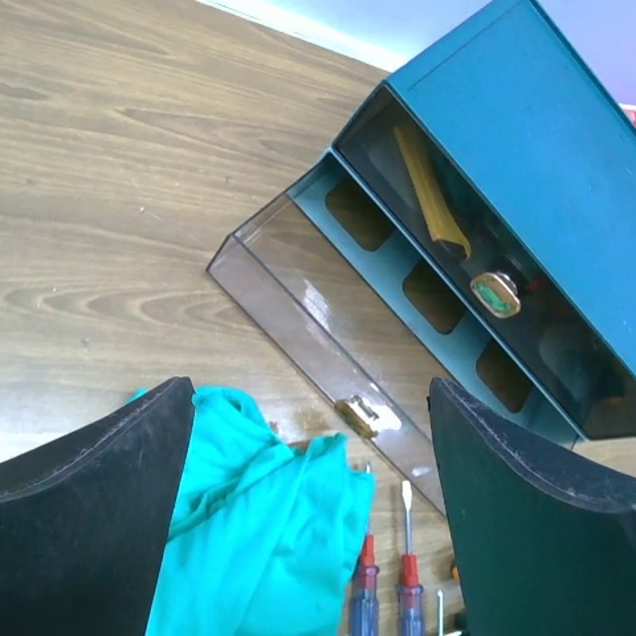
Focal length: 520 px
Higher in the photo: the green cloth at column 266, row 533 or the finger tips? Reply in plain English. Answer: In the photo, the finger tips appear higher than the green cloth at column 266, row 533.
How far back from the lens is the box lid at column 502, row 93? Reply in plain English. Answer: Its depth is about 39.2 cm.
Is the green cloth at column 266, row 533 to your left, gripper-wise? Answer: yes
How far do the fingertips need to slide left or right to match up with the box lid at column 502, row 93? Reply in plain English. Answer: Probably 13.8 cm right.
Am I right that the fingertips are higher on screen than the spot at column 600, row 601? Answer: Yes.
